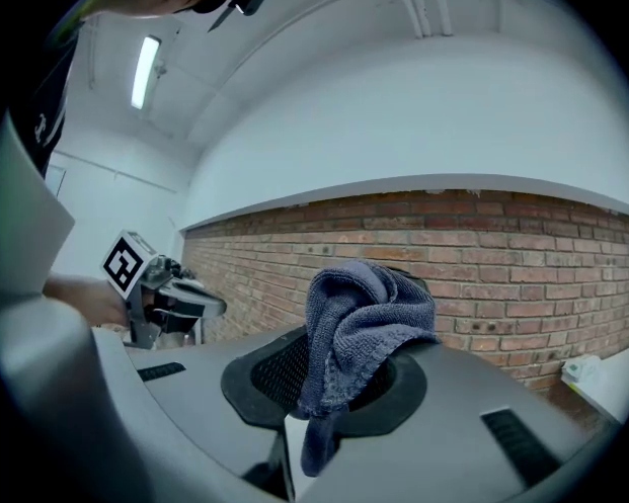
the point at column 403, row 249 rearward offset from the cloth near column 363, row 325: 42.4 cm.
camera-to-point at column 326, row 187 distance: 56.3 cm.
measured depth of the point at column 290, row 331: 9.2 cm.
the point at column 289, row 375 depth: 7.8 cm.
